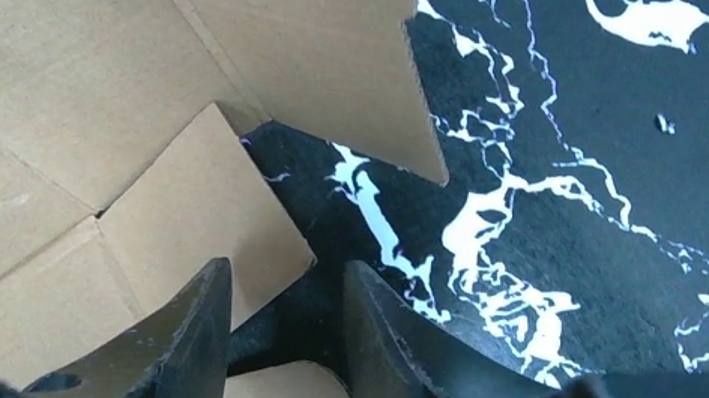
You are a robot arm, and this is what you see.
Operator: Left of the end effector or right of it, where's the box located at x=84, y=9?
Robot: left
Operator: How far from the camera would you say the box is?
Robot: 129mm
